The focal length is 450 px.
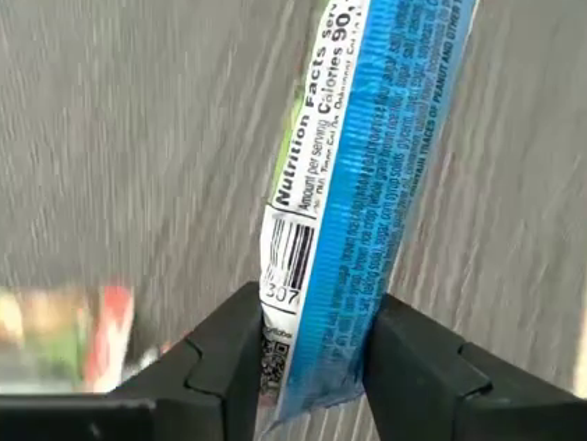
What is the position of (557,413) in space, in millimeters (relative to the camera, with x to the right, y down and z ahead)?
(25, 18, 43)

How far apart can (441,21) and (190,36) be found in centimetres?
18.3

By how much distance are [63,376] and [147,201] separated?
8.4 centimetres

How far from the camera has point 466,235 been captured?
0.228m

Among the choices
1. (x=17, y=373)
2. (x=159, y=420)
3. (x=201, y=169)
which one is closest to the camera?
(x=159, y=420)

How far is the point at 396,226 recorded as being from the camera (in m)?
0.086

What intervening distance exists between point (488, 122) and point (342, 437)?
0.174 metres

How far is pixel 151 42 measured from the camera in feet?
0.750

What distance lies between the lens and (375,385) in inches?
3.47

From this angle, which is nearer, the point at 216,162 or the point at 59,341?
the point at 59,341

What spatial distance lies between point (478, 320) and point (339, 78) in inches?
7.01

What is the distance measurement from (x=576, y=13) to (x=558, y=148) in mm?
82

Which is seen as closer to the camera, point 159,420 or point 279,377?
point 159,420

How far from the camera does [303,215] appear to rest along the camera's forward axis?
86mm

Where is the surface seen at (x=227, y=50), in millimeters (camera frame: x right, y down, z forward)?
(-34, -87, 232)

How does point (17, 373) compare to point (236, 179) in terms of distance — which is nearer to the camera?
point (17, 373)

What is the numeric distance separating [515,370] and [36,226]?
20.7 cm

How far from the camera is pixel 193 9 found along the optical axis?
234mm

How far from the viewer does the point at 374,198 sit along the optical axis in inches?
3.28

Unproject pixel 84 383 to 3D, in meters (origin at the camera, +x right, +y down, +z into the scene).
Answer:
(-0.087, 0.067, 0.182)

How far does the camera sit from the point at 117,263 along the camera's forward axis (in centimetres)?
20.6

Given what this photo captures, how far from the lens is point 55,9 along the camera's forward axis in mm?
226

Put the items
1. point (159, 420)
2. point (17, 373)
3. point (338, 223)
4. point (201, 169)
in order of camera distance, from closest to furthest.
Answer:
point (159, 420) < point (338, 223) < point (17, 373) < point (201, 169)
